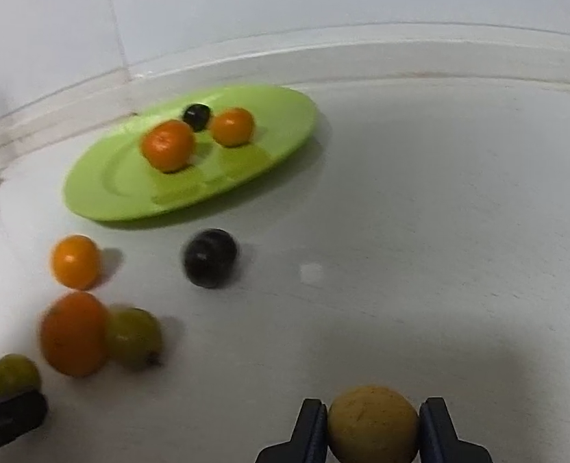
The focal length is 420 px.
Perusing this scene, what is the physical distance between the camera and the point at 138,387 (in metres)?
0.176

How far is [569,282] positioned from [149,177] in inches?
11.65

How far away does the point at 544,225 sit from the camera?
0.212 metres

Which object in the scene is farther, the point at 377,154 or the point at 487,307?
the point at 377,154

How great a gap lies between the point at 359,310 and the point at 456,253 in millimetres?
63

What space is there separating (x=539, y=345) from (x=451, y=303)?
1.80 inches

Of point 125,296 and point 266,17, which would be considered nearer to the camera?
point 125,296

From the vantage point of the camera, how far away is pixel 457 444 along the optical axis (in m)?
0.078

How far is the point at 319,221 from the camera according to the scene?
24.5cm

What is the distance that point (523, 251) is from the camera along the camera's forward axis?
0.199 meters

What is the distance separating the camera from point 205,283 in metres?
0.208

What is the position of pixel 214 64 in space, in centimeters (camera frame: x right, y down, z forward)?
(-8.4, -18.5, 43.8)

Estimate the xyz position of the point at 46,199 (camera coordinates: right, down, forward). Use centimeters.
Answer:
(-23.0, -3.8, 35.9)

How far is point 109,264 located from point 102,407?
0.105 m

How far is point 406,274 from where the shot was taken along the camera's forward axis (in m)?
0.200

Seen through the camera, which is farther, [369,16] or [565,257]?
[369,16]

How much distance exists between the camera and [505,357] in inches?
5.98

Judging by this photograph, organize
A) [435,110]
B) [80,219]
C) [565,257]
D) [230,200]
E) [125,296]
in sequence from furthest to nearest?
[435,110], [80,219], [230,200], [125,296], [565,257]

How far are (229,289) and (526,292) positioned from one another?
148mm

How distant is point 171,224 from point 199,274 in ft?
0.253

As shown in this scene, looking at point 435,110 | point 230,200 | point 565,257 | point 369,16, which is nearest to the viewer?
point 565,257

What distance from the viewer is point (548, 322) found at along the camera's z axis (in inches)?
6.31

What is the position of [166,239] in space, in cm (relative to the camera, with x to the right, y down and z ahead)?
(-7.5, 0.3, 26.1)
